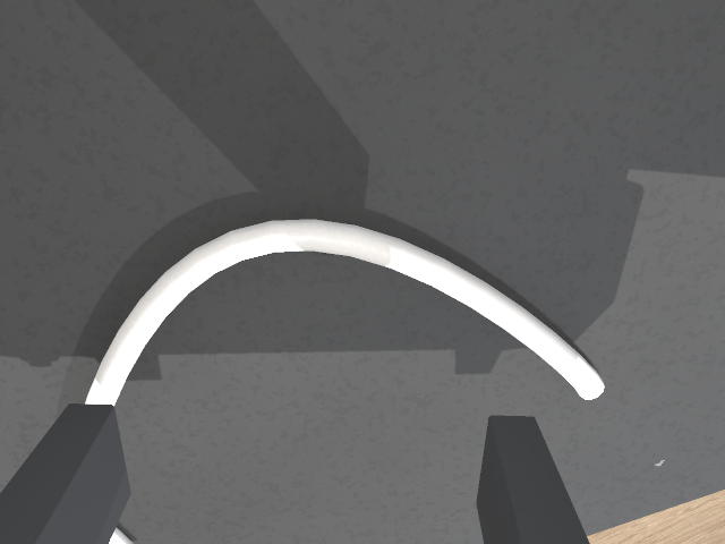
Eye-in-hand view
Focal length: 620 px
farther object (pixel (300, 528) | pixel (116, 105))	Pixel (300, 528)
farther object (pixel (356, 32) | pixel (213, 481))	Pixel (213, 481)
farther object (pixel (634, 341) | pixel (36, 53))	Pixel (634, 341)
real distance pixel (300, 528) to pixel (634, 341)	3.9in
